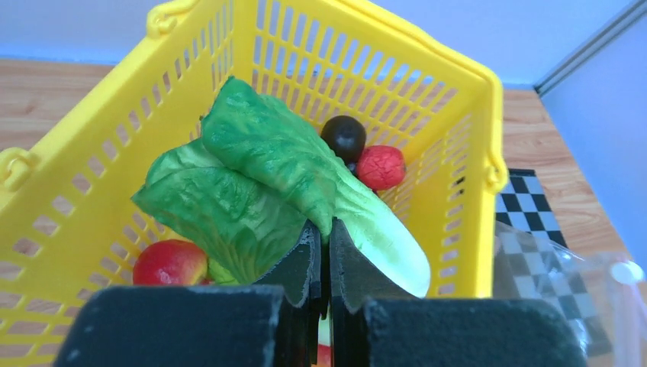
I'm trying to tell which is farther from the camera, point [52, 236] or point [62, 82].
point [62, 82]

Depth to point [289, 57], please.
0.408 meters

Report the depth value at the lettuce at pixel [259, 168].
0.136 meters

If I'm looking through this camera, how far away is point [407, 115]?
0.423 meters

